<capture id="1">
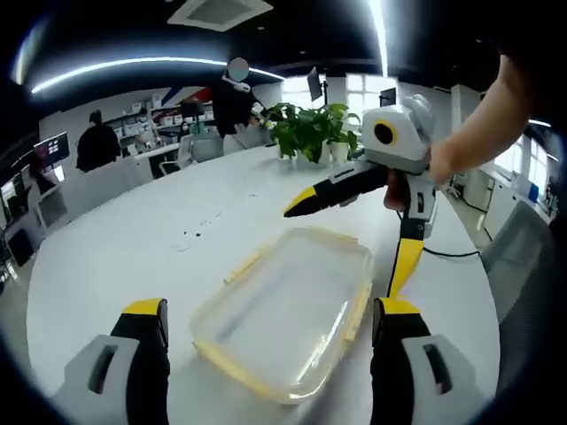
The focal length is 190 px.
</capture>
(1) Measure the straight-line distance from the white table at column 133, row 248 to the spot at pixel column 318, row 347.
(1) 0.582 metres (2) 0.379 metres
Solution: 2
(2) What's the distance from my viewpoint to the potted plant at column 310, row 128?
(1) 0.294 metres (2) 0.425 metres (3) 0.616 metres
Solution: 3
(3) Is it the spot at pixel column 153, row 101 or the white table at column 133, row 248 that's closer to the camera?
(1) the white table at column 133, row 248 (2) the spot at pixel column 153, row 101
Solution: 1
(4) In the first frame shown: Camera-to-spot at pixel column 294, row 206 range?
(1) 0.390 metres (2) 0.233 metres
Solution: 2
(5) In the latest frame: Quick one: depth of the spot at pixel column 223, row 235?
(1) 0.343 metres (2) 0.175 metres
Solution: 1
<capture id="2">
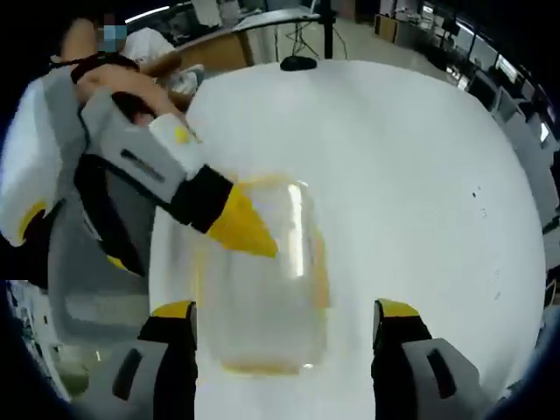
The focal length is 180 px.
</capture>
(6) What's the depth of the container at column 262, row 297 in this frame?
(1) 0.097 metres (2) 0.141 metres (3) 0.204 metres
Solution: 3
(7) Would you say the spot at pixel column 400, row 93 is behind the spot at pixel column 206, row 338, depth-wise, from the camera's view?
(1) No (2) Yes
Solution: 2
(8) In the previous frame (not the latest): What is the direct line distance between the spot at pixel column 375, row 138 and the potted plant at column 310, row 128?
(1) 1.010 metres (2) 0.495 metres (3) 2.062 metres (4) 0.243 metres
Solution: 2
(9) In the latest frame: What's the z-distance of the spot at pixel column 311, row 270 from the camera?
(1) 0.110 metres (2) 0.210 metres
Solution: 2
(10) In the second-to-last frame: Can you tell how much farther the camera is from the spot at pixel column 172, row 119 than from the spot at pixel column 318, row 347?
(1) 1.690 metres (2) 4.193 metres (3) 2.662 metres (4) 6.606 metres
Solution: 2
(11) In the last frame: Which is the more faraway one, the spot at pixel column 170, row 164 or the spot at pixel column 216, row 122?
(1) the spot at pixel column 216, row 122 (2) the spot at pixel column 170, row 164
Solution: 1
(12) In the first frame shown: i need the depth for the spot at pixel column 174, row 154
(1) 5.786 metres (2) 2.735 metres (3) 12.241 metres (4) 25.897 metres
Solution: 2
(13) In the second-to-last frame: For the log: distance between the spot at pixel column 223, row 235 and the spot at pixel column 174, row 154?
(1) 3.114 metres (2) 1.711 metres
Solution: 1
